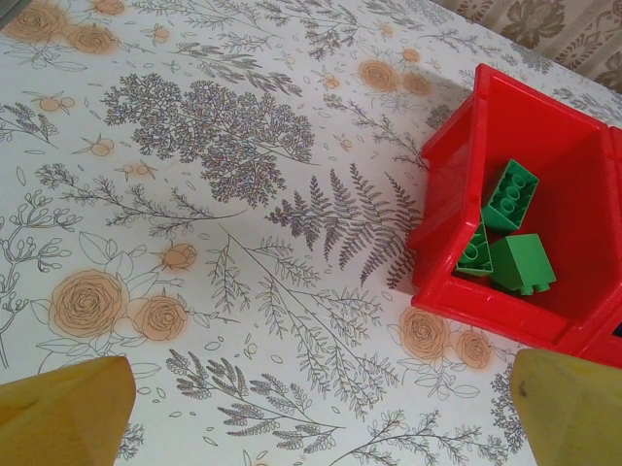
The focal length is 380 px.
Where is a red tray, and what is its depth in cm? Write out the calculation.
Position in the image: (506, 121)
Endpoints: (509, 337), (548, 97)
Apparent size = sqrt((548 - 509)^2 + (337 - 97)^2) = 243 px
Physical size ≈ 18.2 cm
Depth = focal length * physical size / apparent size = 380 * 18.2 / 243 = 28.5 cm
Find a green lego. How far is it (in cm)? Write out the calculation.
Position in the image: (521, 266)
Endpoints: (506, 237), (529, 294)
Apparent size = sqrt((529 - 506)^2 + (294 - 237)^2) = 61 px
Physical size ≈ 4.4 cm
Depth = focal length * physical size / apparent size = 380 * 4.4 / 61 = 27.4 cm
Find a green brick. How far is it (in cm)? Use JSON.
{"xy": [473, 262], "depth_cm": 28.3}
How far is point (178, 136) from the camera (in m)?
0.275
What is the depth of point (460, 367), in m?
0.266
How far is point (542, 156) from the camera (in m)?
0.323
